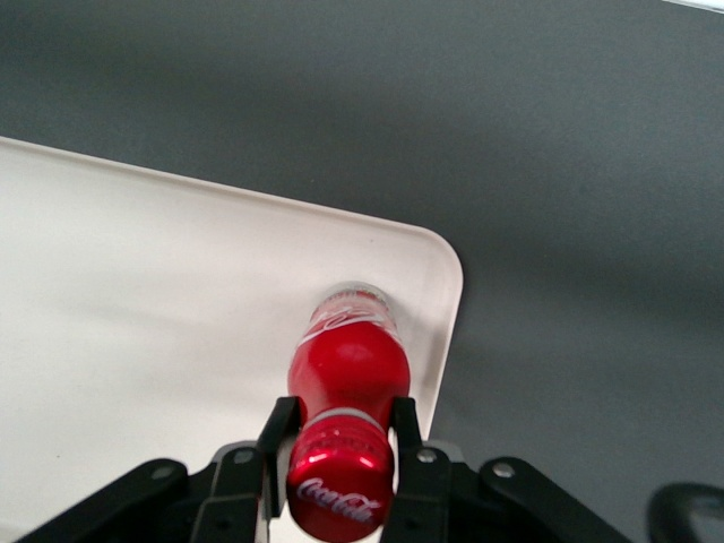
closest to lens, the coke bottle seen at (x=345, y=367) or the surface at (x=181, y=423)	The coke bottle seen at (x=345, y=367).
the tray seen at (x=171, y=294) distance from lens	28.4 centimetres.
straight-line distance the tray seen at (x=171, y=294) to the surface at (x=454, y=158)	20.4 centimetres.
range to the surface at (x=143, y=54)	27.8 centimetres.
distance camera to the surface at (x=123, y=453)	28.8 centimetres.
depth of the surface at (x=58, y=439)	28.7 centimetres.
